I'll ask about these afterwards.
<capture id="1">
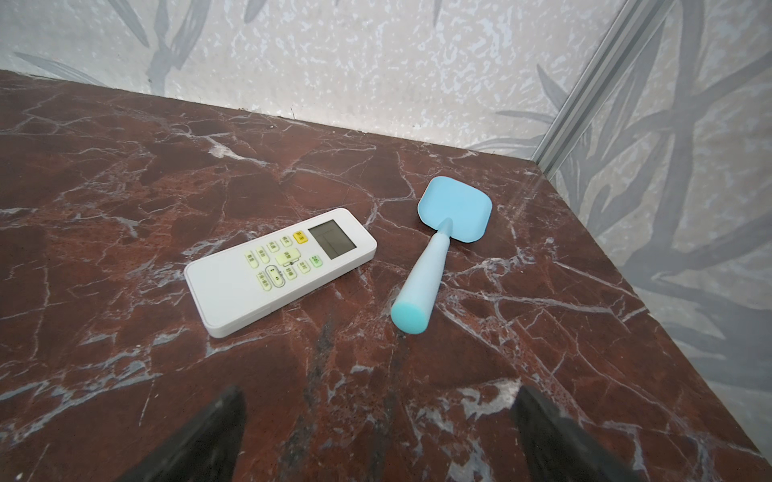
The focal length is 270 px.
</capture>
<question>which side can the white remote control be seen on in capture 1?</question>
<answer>left</answer>
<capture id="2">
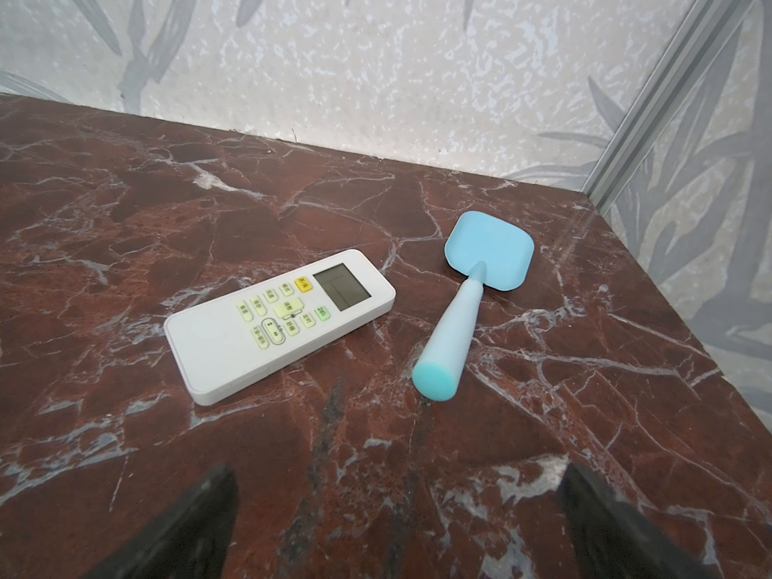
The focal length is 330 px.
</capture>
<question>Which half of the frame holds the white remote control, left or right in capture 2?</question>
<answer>left</answer>
